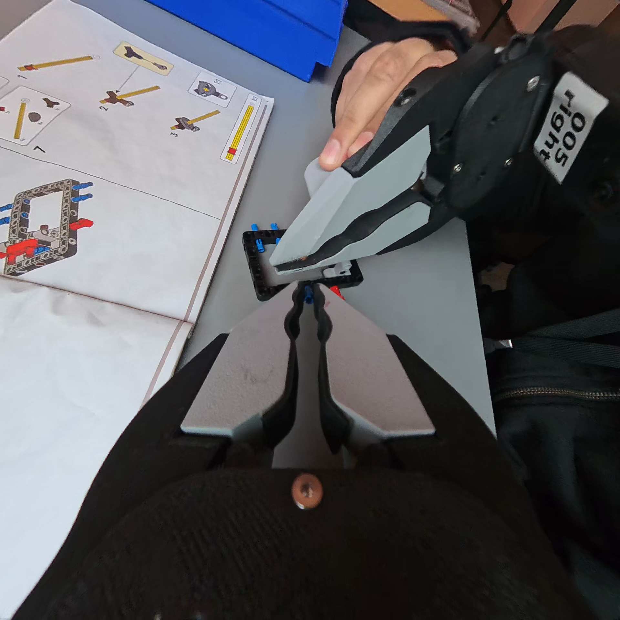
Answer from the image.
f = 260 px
Point <195, 373> has a depth from the camera of 7.9 cm.
Point <86, 225> has a depth from the camera of 16.2 cm.
Point <345, 276> has a depth from the camera of 21.0 cm.
Point <121, 25> has a depth from the camera of 25.0 cm.
